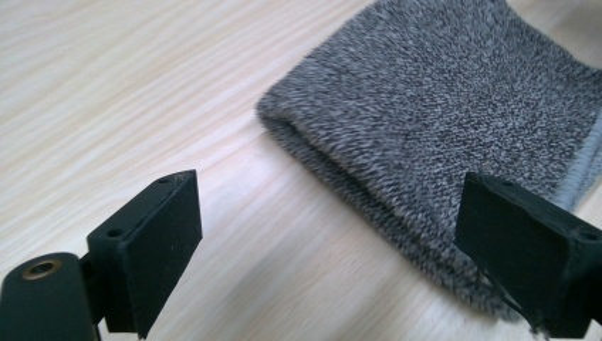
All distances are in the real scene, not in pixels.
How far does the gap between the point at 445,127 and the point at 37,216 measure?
18.4 cm

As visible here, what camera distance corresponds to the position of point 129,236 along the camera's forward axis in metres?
0.06

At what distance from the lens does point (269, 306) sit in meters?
0.12

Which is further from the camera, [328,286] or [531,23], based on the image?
[531,23]

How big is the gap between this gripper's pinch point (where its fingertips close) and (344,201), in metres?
0.03

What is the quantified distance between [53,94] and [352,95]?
164 mm

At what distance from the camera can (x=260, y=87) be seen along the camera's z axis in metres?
0.17

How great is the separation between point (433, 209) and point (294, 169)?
0.06 meters

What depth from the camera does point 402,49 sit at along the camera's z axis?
0.15m

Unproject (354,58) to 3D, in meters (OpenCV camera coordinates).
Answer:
(0.025, -0.054, 0.147)

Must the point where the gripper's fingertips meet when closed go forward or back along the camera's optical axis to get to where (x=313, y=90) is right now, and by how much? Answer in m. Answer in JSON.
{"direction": "forward", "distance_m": 0.026}

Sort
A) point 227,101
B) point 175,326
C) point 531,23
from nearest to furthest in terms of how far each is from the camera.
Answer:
point 175,326 < point 227,101 < point 531,23

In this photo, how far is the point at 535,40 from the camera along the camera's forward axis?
0.16 m

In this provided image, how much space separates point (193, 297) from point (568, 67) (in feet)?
0.69

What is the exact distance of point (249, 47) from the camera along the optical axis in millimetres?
188

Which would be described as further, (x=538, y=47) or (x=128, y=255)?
(x=538, y=47)

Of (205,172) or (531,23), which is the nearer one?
(205,172)

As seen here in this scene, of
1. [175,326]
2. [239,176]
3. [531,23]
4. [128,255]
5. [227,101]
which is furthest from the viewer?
[531,23]

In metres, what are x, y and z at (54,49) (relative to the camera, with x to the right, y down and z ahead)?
(-0.151, -0.075, 0.187)

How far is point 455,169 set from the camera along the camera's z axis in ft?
0.41

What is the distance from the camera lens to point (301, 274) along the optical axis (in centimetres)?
12.2

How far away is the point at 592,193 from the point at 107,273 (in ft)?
0.62

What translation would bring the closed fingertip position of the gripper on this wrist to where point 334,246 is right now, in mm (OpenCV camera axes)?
(4, 24, 14)

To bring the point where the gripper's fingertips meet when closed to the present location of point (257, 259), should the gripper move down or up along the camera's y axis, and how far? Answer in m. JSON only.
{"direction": "down", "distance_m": 0.029}

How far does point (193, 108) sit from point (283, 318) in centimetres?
11.3

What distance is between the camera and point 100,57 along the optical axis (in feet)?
0.60

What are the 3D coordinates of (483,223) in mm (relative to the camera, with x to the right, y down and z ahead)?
(50, 14, 84)
